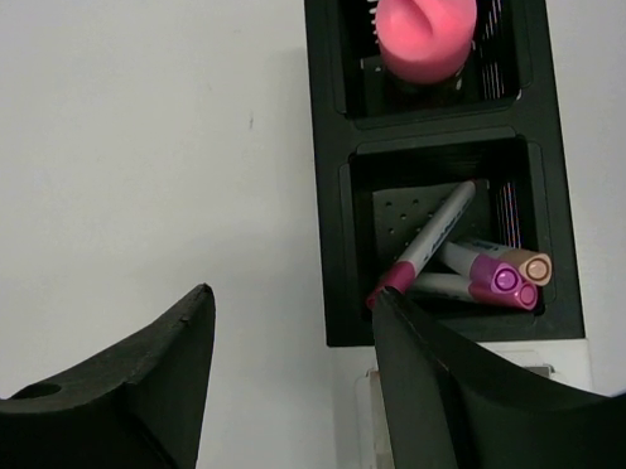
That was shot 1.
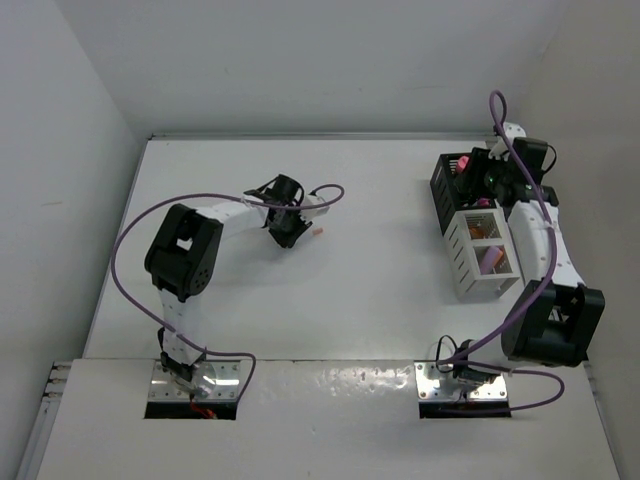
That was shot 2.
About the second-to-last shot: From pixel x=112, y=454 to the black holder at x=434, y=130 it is 18.8 centimeters.
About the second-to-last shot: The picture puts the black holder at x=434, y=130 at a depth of 21.8 centimeters.
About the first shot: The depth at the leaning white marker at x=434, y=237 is 25.9 centimeters.
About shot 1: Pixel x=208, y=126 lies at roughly 37.9 centimeters from the camera.
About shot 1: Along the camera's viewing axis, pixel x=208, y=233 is 37.3 centimeters out.
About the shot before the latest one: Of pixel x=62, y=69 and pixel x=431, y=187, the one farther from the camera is pixel x=62, y=69.
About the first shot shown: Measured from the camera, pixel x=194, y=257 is 37.4 centimeters away.
